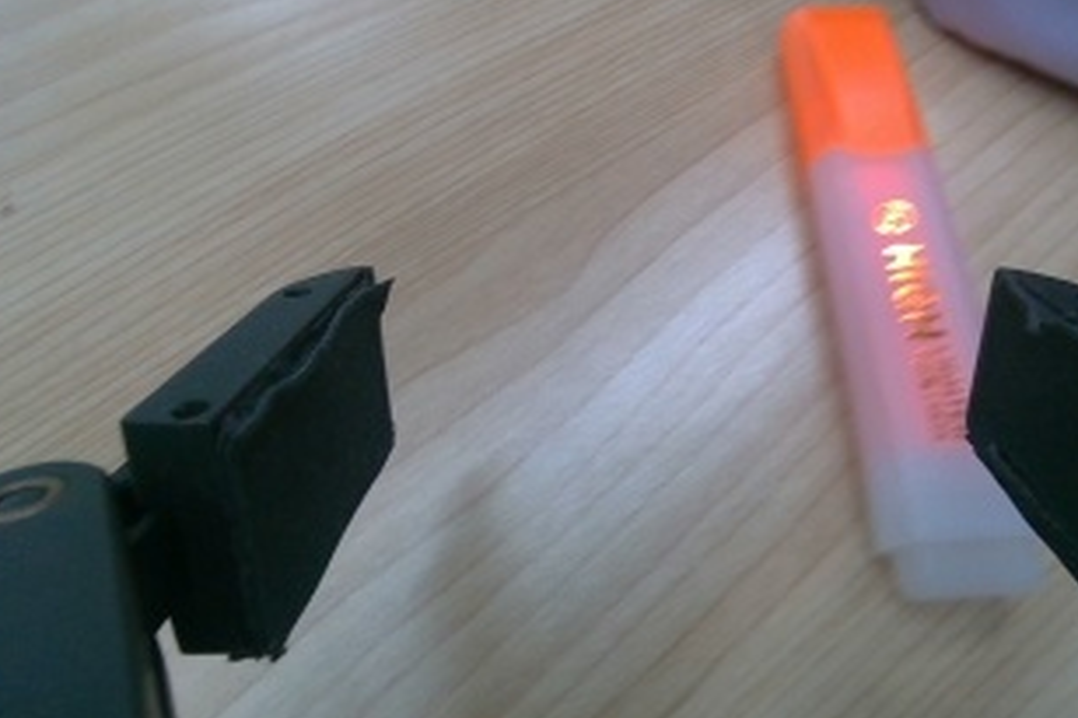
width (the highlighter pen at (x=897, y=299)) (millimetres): 25
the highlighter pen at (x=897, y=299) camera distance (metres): 0.13
